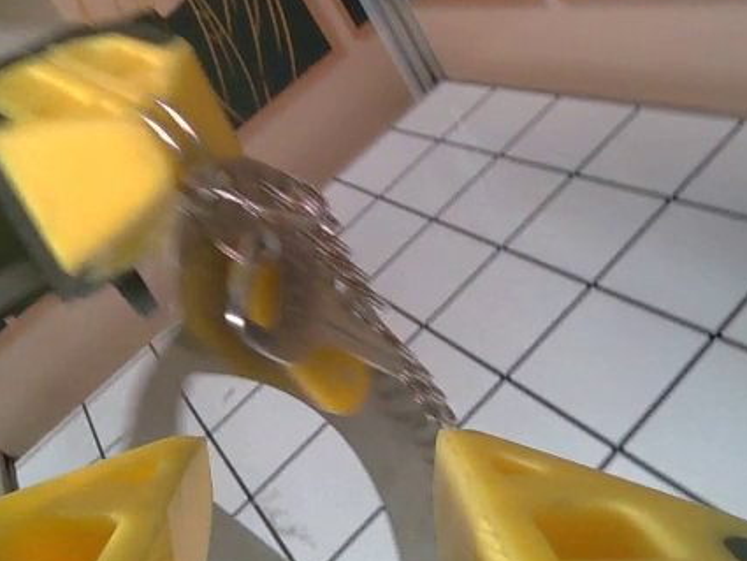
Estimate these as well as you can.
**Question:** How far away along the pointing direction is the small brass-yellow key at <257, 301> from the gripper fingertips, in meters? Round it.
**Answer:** 0.05 m.

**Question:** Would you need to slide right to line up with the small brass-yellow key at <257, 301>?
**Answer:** No.

